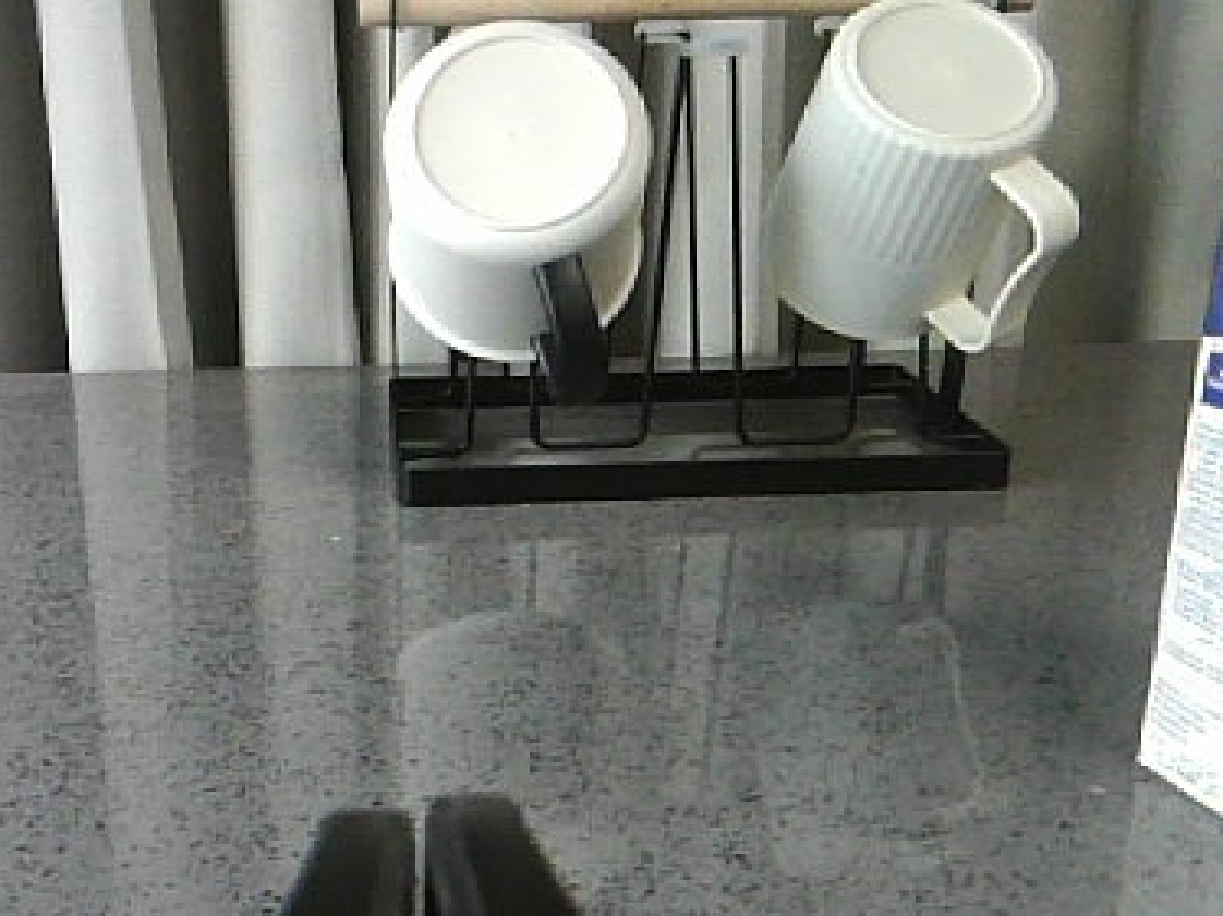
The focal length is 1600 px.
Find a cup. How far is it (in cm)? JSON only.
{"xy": [904, 175], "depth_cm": 52.6}
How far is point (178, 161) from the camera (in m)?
0.77
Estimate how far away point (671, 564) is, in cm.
52.5
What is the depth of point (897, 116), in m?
0.52
